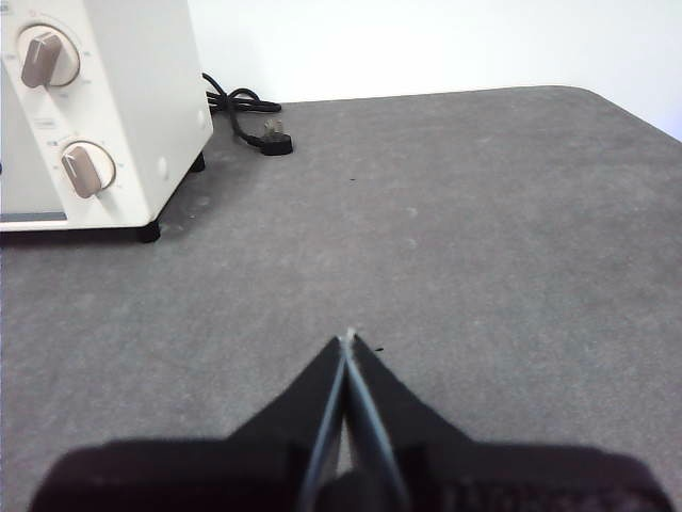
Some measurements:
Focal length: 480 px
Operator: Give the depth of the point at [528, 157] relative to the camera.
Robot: About 52.3 cm
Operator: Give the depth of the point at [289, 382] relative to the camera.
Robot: About 27.4 cm
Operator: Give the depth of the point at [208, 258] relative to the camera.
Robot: About 38.1 cm
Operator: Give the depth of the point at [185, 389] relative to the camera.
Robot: About 27.3 cm
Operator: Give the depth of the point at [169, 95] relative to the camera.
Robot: About 41.2 cm
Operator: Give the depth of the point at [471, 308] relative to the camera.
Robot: About 32.2 cm
